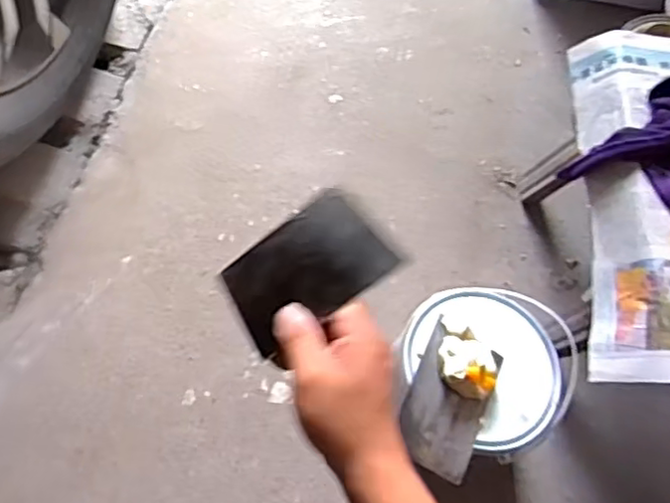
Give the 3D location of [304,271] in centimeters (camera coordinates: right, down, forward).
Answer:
(-2.2, 1.2, 44.5)

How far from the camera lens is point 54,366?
751 millimetres

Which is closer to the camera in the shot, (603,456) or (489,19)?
(603,456)

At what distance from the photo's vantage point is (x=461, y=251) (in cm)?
87.8

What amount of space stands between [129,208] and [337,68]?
395mm

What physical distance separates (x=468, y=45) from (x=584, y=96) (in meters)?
0.350

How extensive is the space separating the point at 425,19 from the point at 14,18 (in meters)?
0.646

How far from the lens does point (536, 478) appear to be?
0.771 metres

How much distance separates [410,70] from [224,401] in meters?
0.576

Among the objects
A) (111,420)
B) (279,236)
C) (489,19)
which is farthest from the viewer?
(489,19)

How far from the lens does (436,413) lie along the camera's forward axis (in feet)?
2.075

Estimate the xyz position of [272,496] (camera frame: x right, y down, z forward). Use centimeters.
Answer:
(-7.2, 26.7, 74.6)

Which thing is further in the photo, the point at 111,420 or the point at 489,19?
the point at 489,19

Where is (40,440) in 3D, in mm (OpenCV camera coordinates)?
(-329, 207, 716)

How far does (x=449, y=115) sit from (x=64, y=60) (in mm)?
588

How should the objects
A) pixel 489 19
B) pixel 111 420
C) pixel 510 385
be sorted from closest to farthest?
pixel 510 385 → pixel 111 420 → pixel 489 19

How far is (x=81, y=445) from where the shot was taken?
729 millimetres

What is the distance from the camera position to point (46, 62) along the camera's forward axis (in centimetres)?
83.1

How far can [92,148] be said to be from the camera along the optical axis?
0.913m

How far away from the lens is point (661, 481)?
2.663ft

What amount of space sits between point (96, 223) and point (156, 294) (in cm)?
13.9

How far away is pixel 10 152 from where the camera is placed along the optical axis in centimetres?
79.2

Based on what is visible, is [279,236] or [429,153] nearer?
[279,236]
